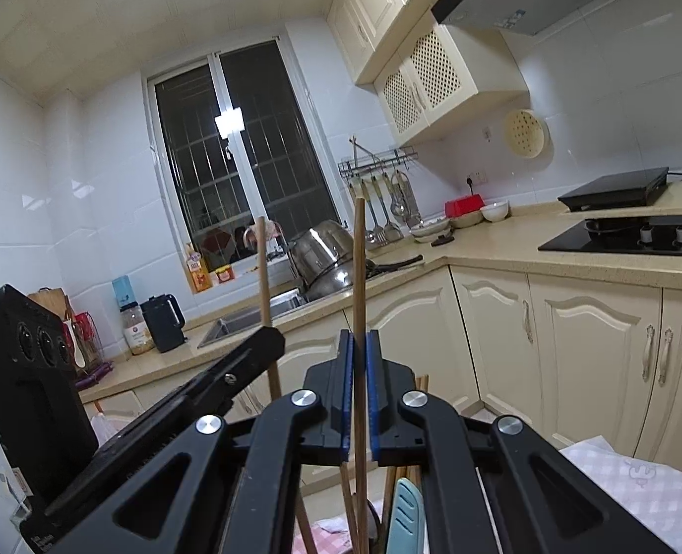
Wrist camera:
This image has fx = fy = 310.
Please identify which of pixel x=417, y=286 and pixel x=176, y=137 is nearest the camera. Pixel x=417, y=286
Please identify which of pixel x=540, y=91 and pixel x=473, y=216 is nearest the camera. Pixel x=540, y=91
Please identify which of pixel x=256, y=160 and pixel x=118, y=317 is nearest the camera. Pixel x=118, y=317
What depth does the camera see pixel x=446, y=423 at? 0.2 feet
how far is it pixel x=540, y=91 to pixel x=118, y=317 7.1 feet
